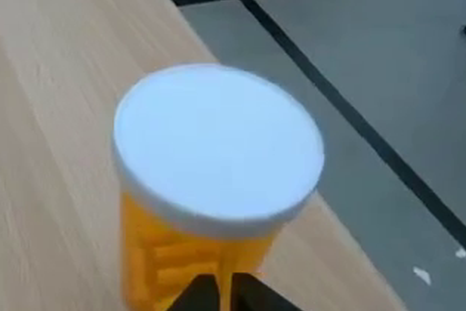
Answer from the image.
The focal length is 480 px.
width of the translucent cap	4.0 cm
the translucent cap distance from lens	9.2 cm
